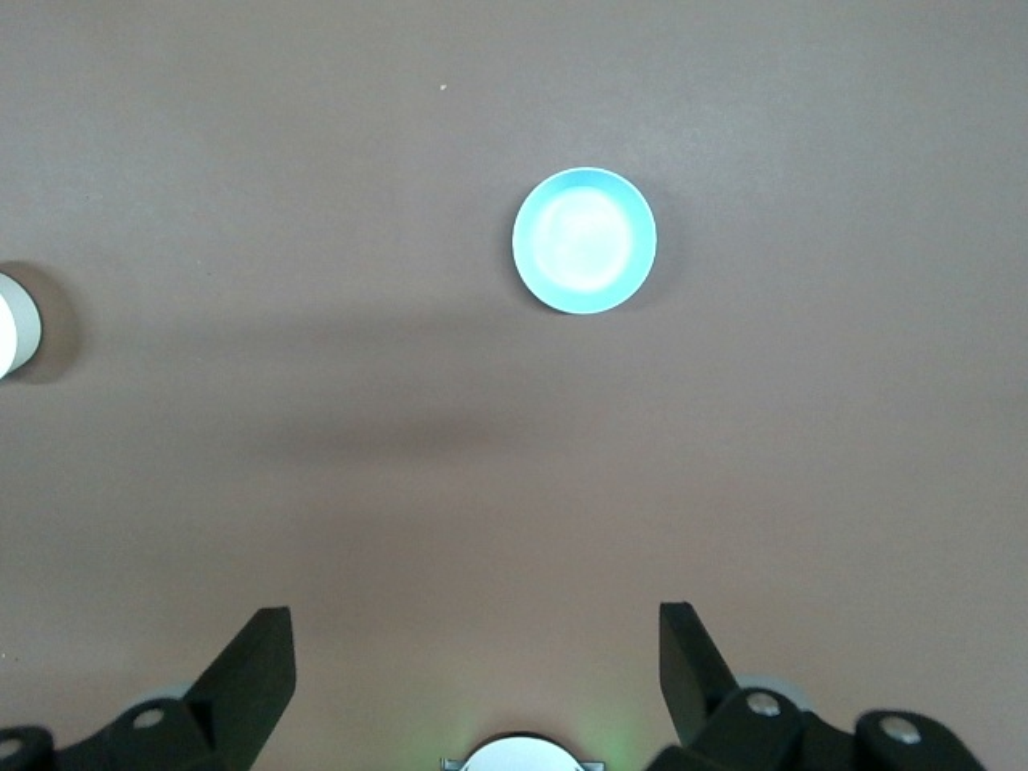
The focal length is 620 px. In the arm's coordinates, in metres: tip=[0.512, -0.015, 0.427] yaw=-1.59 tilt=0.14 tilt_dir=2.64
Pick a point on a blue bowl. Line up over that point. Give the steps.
Blue bowl: pixel (582, 241)
Going straight down, the gripper lands at: (531, 341)
Offset right in the image ≈ 0.045 m
Offset up in the image ≈ 0.091 m
Image right, in the arm's axes = (cos(yaw), sin(yaw)) = (cos(-1.59), sin(-1.59)) = (-0.019, -1.000)
Image up, in the arm's axes = (-sin(yaw), cos(yaw)) = (1.000, -0.019)
Move = offset right × image right + offset up × image up = 0.045 × (-0.019, -1.000) + 0.091 × (1.000, -0.019) = (0.090, -0.047) m
New position = tip + move = (0.512, -0.015) + (0.090, -0.047) = (0.602, -0.062) m
Length of the move = √(0.090² + (-0.047)²) = 0.102 m
Lined up to begin with (within 0.02 m)? 0.102 ≥ 0.02, so no
